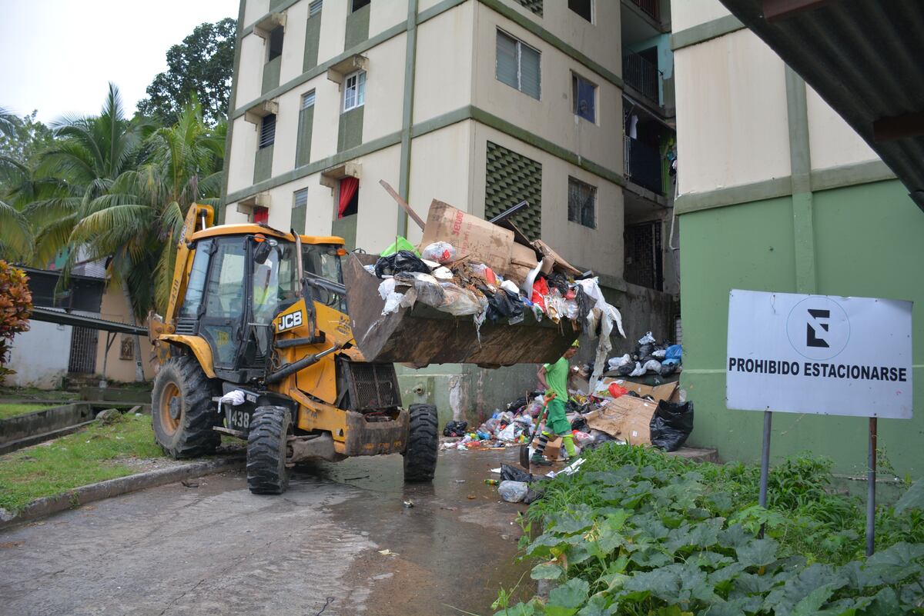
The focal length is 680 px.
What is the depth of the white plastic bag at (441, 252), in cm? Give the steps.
Edge pixels: (423, 249), (456, 258)
Real span ≈ 26.9 cm
Apparent span = √((456 − 423)² + (258 − 249)²) = 34 px
Depth = focal length × real span / apparent span = 680 × 26.9 / 34 = 538.0 cm
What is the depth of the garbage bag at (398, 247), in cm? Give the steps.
Edge pixels: (380, 254), (417, 249)
Real span ≈ 31.5 cm
Apparent span = √((417 − 380)² + (254 − 249)²) = 37 px
Depth = focal length × real span / apparent span = 680 × 31.5 / 37 = 578.9 cm
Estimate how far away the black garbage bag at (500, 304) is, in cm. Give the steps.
Edge pixels: (486, 308), (524, 309)
Real span ≈ 30.2 cm
Apparent span = √((524 − 486)² + (309 − 308)²) = 38 px
Depth = focal length × real span / apparent span = 680 × 30.2 / 38 = 540.4 cm
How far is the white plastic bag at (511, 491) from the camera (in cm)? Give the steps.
Edge pixels: (497, 490), (528, 490)
Real span ≈ 29.9 cm
Apparent span = 528 − 497 = 31 px
Depth = focal length × real span / apparent span = 680 × 29.9 / 31 = 655.9 cm
